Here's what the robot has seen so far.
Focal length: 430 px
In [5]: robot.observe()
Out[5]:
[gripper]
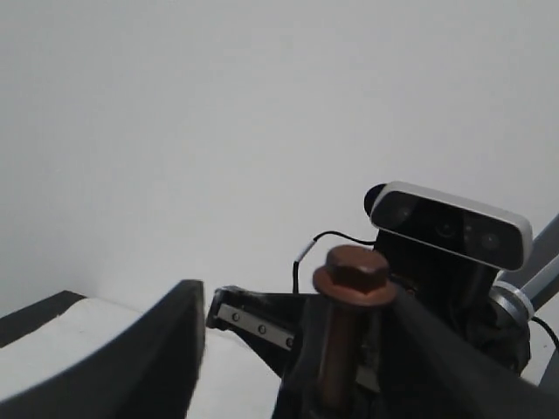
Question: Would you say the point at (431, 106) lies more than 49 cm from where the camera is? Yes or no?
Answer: yes

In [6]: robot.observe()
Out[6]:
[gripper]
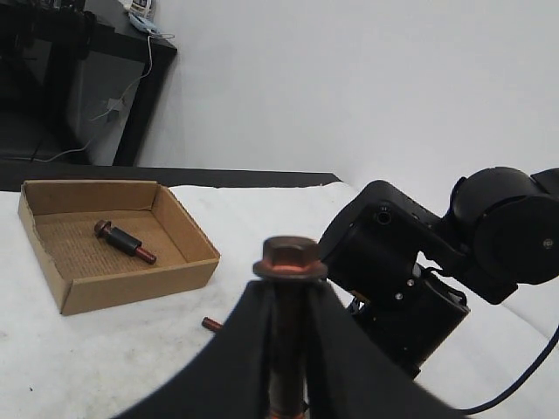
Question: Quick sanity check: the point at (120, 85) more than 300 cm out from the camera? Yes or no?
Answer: no

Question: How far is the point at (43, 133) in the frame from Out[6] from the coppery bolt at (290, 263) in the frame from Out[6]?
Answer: 200.1 cm

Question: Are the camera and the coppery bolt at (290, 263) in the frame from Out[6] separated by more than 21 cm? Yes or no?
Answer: no

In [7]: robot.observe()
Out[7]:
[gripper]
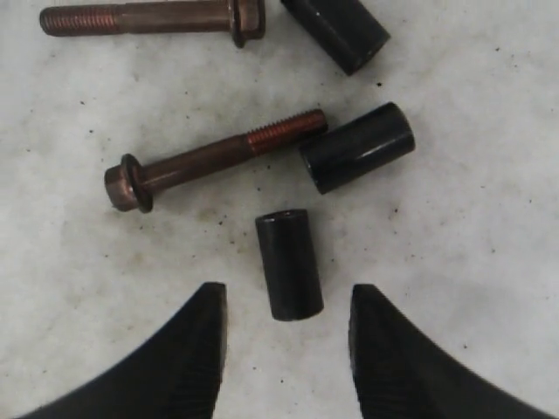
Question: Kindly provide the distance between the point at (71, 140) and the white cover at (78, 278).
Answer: 4.9 cm

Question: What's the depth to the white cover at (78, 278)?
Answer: 15.4 cm

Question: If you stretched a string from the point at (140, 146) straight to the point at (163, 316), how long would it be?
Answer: 6.1 cm

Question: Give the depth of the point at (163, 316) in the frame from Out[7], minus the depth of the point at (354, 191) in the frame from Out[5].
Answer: -53.2 cm

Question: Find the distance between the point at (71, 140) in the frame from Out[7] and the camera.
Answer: 15.0 cm

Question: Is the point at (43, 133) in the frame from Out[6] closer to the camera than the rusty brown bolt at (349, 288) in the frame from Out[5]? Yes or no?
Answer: no

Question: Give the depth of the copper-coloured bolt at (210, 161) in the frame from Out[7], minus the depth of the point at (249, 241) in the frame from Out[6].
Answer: -45.5 cm

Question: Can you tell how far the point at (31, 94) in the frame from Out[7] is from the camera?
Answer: 14.9 cm

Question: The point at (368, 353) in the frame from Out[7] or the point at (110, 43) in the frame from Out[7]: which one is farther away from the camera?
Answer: the point at (110, 43) in the frame from Out[7]

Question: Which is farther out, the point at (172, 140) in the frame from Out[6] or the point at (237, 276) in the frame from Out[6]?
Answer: the point at (172, 140) in the frame from Out[6]

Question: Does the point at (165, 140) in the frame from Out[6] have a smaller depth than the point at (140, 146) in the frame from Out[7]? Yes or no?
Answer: no

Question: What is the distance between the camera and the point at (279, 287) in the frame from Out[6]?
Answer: 10.5 cm

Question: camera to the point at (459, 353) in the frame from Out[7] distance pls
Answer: 15.3 cm

